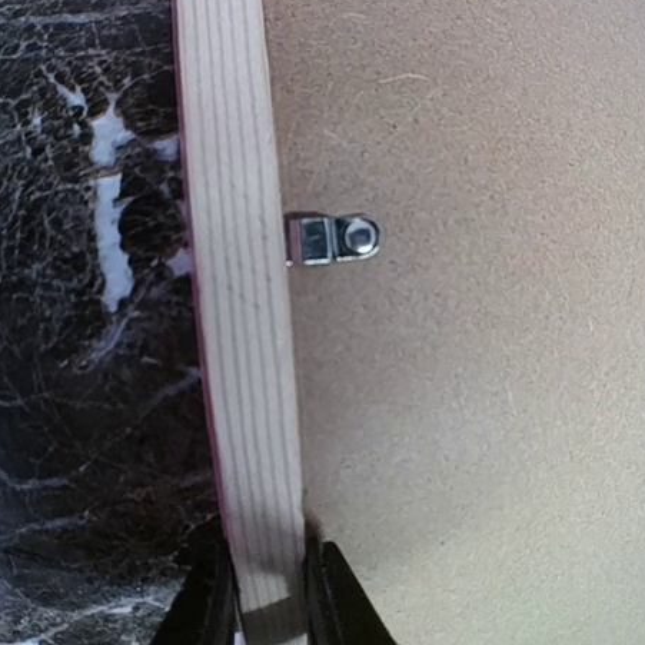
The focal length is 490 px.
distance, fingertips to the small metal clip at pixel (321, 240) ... 6.6 cm
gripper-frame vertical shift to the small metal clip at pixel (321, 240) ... 6.1 cm up
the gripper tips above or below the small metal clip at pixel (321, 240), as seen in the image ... below
